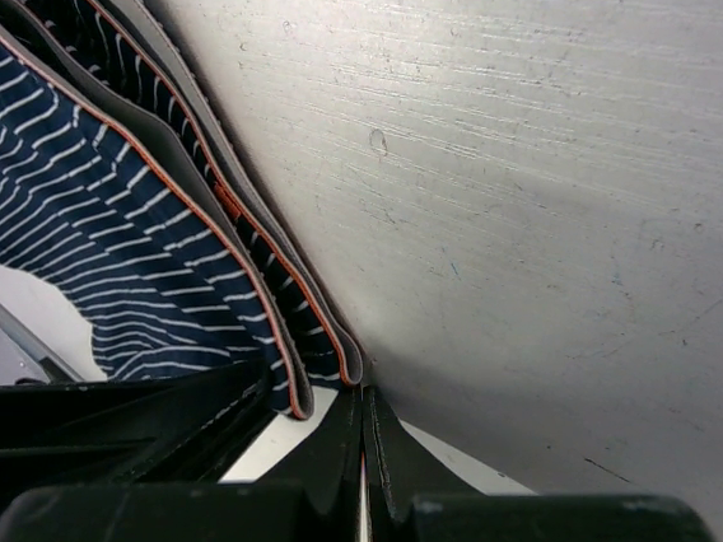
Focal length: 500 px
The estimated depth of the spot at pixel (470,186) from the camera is 3.4 in.
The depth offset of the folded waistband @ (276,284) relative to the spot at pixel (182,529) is 3.9 in.
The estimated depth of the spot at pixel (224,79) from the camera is 4.5 in.
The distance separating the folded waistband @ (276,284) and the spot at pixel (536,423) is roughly 2.8 in.
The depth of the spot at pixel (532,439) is 4.5 in.
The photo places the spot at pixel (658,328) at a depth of 3.1 in.
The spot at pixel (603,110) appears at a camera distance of 2.6 in.
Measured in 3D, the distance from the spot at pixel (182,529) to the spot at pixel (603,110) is 2.7 in.
